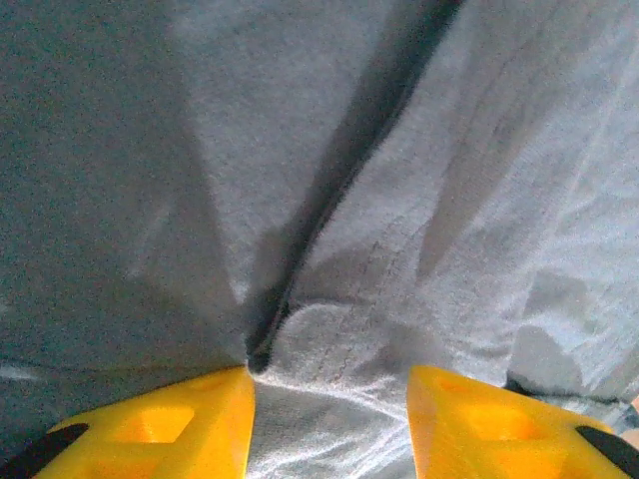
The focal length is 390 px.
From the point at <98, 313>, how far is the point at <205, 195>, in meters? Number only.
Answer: 0.030
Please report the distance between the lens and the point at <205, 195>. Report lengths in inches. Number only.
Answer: 2.8
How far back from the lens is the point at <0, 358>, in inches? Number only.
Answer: 2.6
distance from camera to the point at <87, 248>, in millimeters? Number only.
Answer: 65
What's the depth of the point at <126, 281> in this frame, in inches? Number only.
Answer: 2.8
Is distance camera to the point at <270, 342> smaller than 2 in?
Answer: nope
